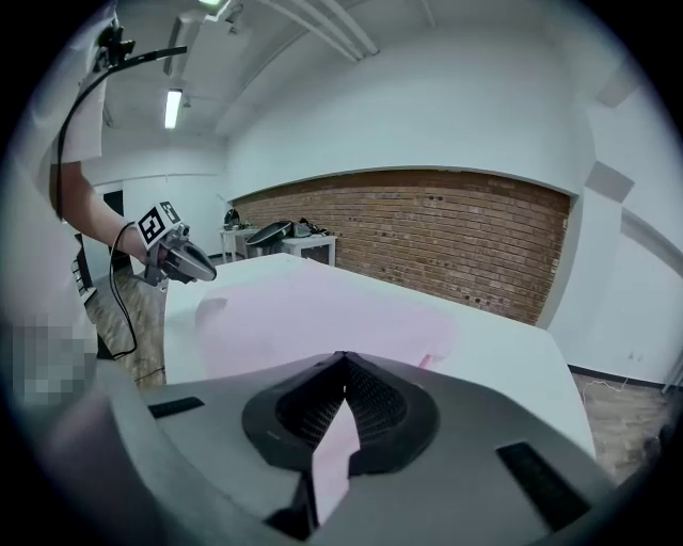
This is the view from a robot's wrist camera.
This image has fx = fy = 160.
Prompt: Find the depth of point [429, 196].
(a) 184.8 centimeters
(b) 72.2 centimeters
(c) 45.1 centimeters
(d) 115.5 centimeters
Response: d

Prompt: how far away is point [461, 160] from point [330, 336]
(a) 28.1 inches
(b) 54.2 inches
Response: b

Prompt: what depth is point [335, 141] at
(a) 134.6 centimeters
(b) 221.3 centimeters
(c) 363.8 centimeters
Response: a

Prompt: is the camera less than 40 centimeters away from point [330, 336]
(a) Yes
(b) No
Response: a

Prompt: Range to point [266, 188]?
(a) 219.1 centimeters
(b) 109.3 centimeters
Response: a

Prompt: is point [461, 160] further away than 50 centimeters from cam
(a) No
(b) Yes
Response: b

